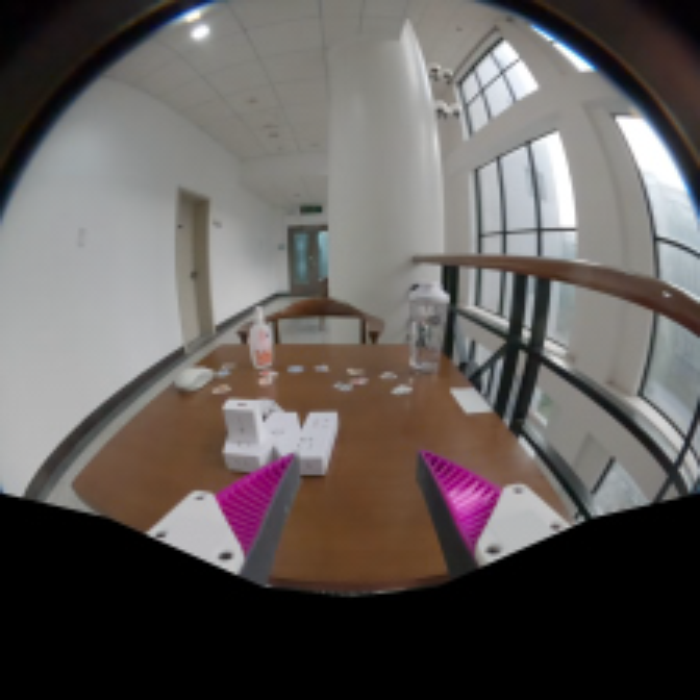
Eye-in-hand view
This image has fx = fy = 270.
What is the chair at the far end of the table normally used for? Sitting on.
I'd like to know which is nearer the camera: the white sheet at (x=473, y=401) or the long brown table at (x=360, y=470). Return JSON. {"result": "long brown table"}
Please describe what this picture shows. A gripper with magenta ribbed fingers is positioned over a brown table holding white boxes, bottles and small scattered pieces, in a bright interior with tall windows and a railing.
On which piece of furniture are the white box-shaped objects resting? On the brown table.
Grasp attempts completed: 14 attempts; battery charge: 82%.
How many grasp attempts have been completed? A total of 14 grasp attempts have been completed.
